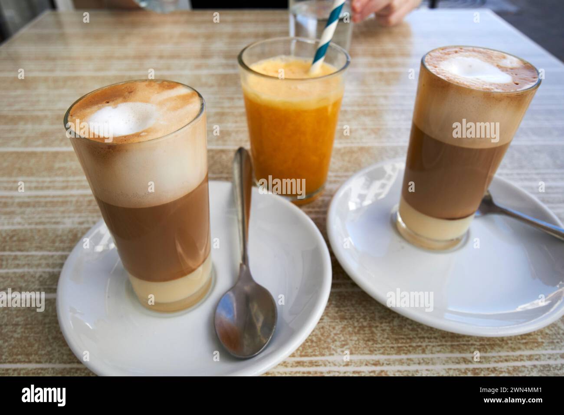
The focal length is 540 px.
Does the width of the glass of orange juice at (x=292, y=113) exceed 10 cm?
No.

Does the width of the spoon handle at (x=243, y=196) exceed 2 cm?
No.

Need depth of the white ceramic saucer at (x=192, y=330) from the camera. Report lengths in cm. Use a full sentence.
The distance from the camera to the white ceramic saucer at (x=192, y=330) is 27.2 cm.

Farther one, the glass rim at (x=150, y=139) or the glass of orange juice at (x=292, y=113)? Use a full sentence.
Of the glass rim at (x=150, y=139) and the glass of orange juice at (x=292, y=113), the more remote from the camera is the glass of orange juice.

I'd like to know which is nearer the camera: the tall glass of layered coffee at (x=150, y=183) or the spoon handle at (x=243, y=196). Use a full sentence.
In the comparison between the tall glass of layered coffee at (x=150, y=183) and the spoon handle at (x=243, y=196), the closer to the camera is the tall glass of layered coffee.

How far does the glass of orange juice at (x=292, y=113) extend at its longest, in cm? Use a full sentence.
The true length of the glass of orange juice at (x=292, y=113), not its pixel size, is 10.8 cm.

